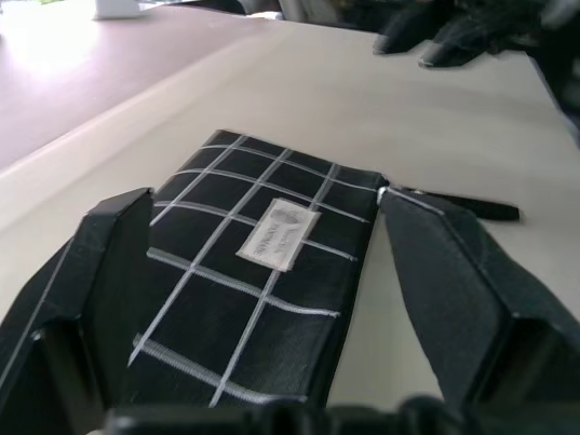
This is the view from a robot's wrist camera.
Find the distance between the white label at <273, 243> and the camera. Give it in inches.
Somewhere near 9.0 in.
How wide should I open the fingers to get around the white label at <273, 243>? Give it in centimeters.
Best guess: 2.6 cm.
